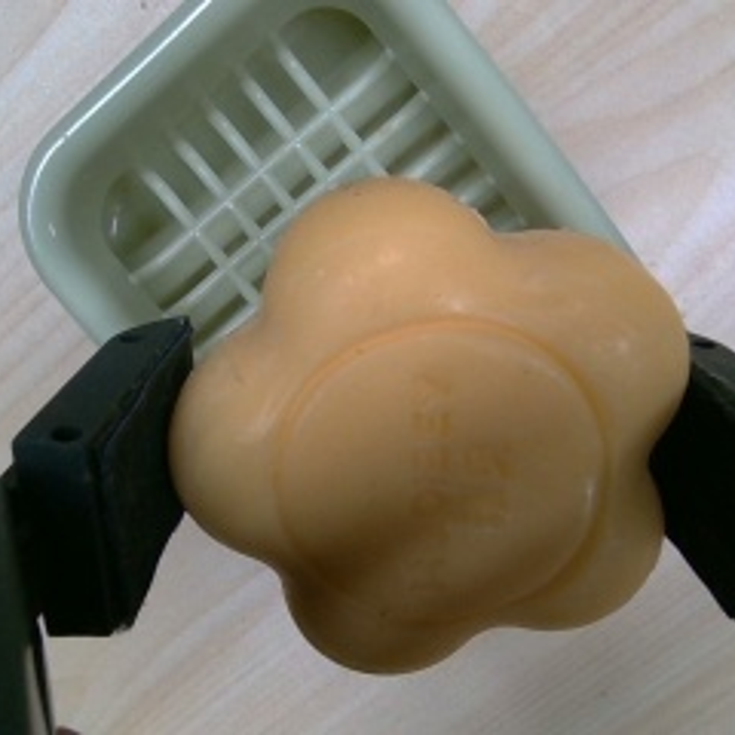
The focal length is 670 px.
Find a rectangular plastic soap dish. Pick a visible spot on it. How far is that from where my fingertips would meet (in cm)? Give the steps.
Where the fingertips would meet: at (424, 379), depth ≈ 11.2 cm
Rectangular plastic soap dish: at (286, 99), depth ≈ 13.1 cm
Ahead = object depth − fingertip depth = 13.1 − 11.2 = 1.9 cm
Right of the fingertips ≈ -2.5 cm
Down from the fingertips ≈ -5.5 cm
Distance = √(ahead² + right² + down²) = √(1.9² + (-2.5)² + (-5.5)²) = 6.3 cm
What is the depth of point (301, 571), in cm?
8.1
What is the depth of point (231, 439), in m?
0.077
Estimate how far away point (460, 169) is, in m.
0.135
